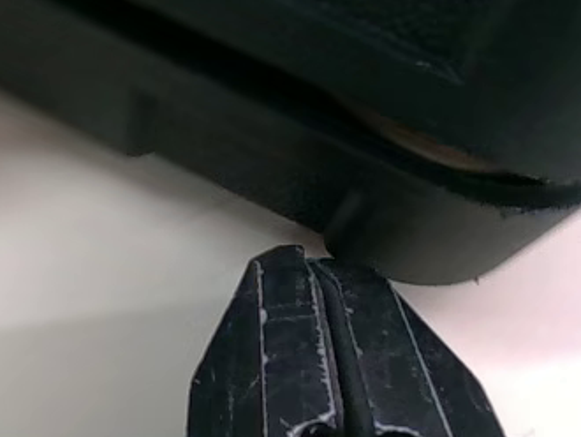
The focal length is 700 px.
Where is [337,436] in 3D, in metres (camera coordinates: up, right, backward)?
(-0.019, 0.004, -0.062)

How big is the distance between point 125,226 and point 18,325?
0.075 ft

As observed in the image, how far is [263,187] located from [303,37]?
0.035 m

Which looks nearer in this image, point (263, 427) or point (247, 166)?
point (263, 427)

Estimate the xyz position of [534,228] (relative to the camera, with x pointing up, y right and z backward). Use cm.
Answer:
(-0.1, 3.4, -9.8)

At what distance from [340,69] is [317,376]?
0.105 feet

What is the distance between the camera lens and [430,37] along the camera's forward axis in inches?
2.72

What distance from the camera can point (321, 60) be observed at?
0.075m

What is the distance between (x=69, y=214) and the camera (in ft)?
0.352

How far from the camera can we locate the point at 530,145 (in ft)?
0.246

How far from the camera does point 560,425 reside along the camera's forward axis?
0.101m

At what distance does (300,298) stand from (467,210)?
2.8 centimetres

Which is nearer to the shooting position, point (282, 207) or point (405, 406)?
point (405, 406)

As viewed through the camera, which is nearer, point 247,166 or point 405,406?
point 405,406

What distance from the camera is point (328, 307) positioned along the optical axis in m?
0.075

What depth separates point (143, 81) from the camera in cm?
9.2

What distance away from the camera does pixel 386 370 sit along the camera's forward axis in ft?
0.218

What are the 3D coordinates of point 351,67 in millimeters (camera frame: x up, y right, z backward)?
(16, 6, -74)

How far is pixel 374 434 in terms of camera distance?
0.198 ft

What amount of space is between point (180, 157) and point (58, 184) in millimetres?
20
